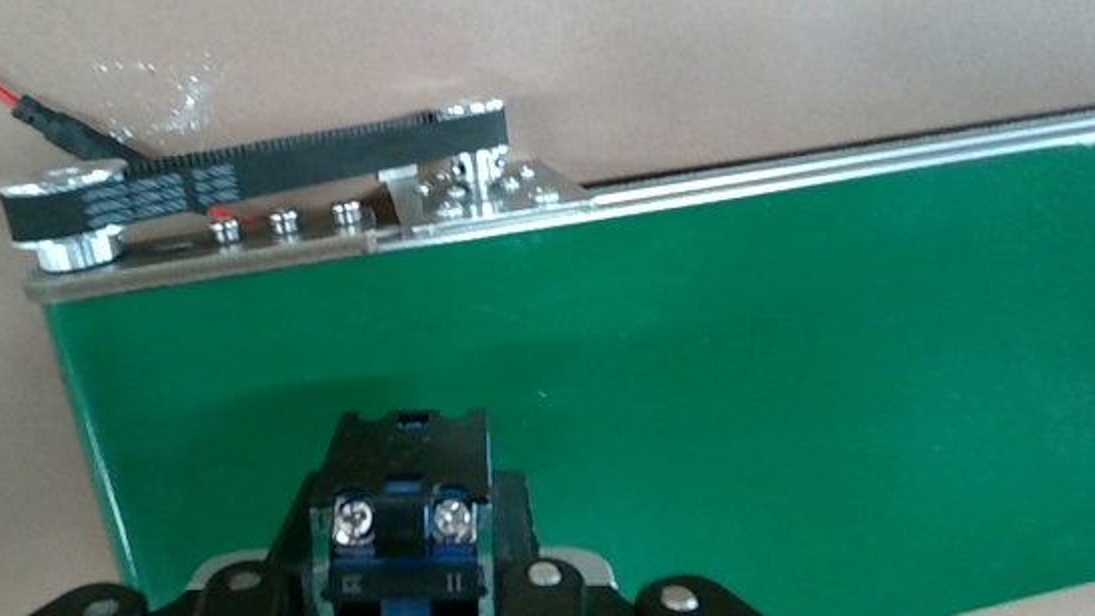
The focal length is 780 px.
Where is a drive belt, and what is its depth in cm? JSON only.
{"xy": [199, 181], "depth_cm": 18.0}
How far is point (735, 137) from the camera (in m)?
0.266
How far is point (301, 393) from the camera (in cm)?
18.8
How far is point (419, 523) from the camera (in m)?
0.117
